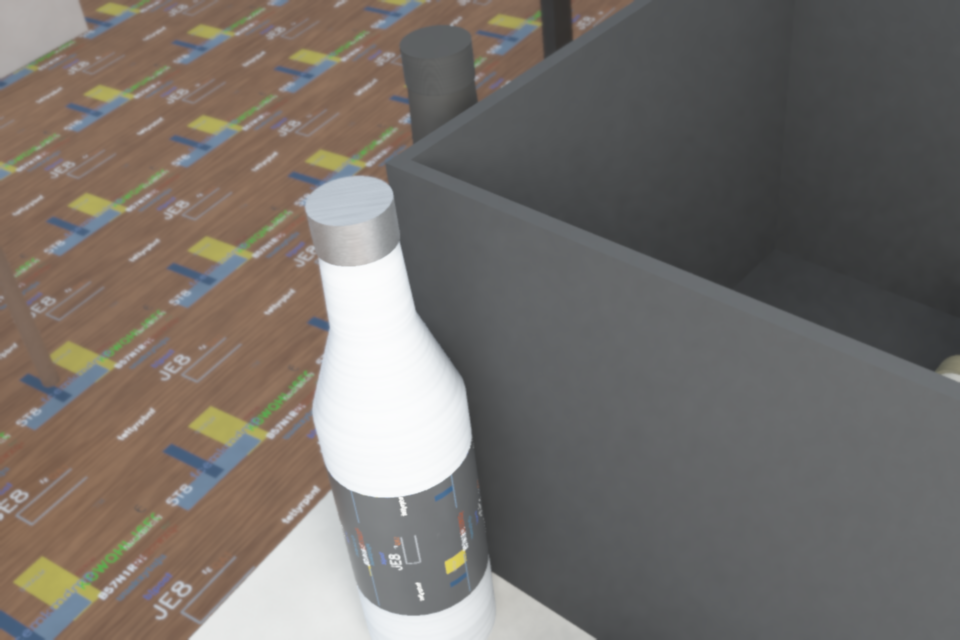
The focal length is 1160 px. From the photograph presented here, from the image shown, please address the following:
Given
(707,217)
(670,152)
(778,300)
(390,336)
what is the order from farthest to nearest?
1. (778,300)
2. (707,217)
3. (670,152)
4. (390,336)

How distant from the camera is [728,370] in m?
0.36

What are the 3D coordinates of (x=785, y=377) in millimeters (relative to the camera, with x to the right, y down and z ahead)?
(92, 17, 349)

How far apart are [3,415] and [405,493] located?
5.096ft

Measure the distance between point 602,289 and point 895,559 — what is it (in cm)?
12.4

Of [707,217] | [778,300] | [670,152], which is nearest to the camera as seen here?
[670,152]

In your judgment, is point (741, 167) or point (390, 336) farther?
point (741, 167)

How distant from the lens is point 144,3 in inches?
118.25

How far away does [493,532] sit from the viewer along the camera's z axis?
1.745 ft

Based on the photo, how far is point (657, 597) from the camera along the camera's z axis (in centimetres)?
46.6

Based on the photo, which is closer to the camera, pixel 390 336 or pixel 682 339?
pixel 682 339

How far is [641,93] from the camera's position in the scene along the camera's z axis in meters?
0.54

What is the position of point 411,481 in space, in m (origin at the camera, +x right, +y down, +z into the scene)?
(-0.026, 0.061, 0.440)

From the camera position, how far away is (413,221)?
438 millimetres

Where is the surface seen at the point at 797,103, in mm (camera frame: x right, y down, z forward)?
(178, -121, 652)

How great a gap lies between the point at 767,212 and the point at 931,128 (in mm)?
114

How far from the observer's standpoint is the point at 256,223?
216.7 centimetres

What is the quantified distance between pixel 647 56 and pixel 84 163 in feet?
6.83

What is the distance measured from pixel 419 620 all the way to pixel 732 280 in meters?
0.30

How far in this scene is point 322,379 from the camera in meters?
0.44

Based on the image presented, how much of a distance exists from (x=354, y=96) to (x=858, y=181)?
1.96 meters

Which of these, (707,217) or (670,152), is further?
(707,217)

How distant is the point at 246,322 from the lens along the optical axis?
194.1 centimetres
